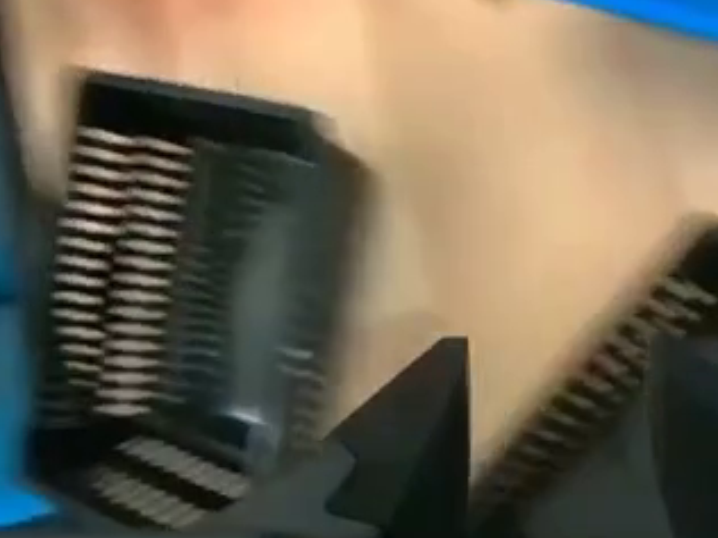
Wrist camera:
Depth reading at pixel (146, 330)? 31.8 cm.
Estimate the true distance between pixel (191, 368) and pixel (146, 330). 2.4 cm.
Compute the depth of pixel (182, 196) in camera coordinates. 31.3 cm.
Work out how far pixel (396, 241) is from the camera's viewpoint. 27.5 cm.
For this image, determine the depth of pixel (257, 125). 26.2 cm.
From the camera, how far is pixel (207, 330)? 31.9 cm.
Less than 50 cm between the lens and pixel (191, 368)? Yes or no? Yes.
